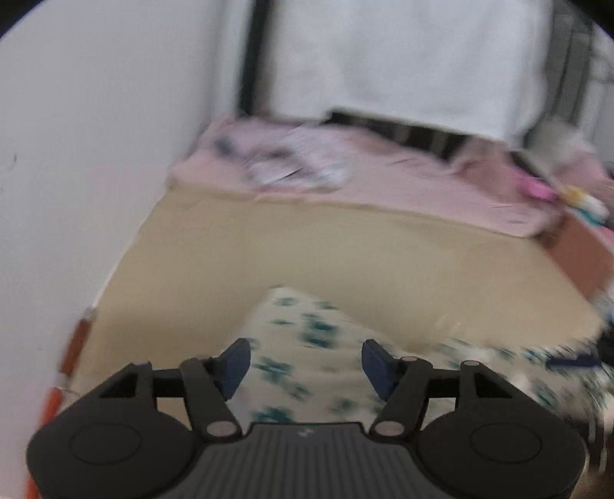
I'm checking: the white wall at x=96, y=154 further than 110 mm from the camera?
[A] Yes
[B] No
[A]

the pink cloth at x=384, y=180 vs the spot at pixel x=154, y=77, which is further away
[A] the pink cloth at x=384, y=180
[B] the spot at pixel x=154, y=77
[A]

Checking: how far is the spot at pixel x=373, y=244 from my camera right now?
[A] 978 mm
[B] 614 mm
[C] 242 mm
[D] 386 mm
[D]

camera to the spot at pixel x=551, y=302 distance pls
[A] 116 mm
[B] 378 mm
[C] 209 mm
[B]

